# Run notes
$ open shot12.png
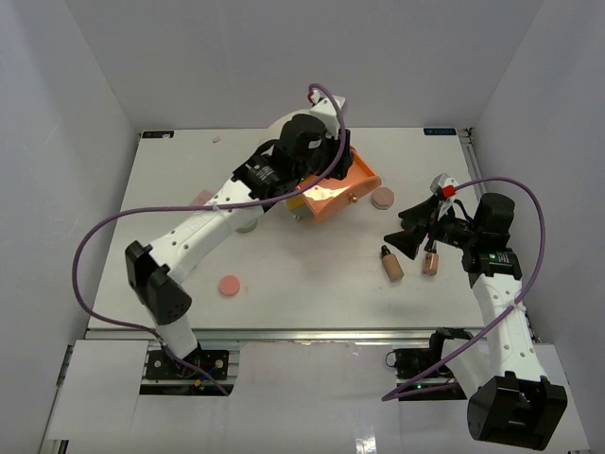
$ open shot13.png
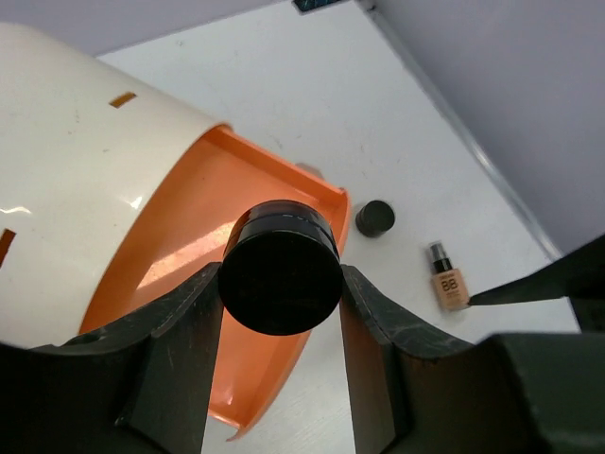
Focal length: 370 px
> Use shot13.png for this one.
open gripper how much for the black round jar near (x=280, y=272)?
43mm
